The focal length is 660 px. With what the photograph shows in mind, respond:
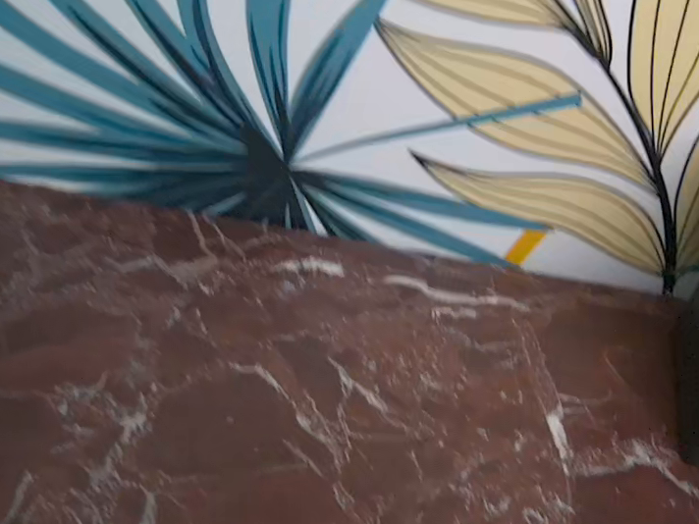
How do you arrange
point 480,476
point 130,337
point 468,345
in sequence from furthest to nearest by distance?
1. point 468,345
2. point 130,337
3. point 480,476

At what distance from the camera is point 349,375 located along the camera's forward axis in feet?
1.456

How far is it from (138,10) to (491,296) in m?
0.315

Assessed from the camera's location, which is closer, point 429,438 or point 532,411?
point 429,438

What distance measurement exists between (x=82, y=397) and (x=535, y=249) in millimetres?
364

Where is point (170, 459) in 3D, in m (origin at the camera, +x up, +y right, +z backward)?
(-0.108, -0.101, -0.380)

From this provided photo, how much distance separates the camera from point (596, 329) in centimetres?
51.6

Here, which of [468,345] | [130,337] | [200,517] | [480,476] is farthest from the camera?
[468,345]

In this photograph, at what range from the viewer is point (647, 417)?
0.455 meters

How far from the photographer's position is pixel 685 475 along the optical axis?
0.422 meters

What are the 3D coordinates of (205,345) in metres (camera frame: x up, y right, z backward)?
(-0.054, -0.093, -0.445)

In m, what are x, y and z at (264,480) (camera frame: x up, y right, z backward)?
(-0.120, -0.048, -0.378)

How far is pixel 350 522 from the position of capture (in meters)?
0.365

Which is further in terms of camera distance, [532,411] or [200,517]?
[532,411]

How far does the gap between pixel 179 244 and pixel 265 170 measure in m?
0.084

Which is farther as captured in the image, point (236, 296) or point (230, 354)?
point (236, 296)

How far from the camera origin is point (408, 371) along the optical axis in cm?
45.6

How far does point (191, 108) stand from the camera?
1.632 feet

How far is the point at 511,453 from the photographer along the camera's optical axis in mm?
415

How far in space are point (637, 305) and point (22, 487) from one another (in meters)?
0.466

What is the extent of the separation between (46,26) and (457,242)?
1.082 feet

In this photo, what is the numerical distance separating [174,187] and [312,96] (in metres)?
0.133

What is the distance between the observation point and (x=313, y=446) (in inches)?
15.70
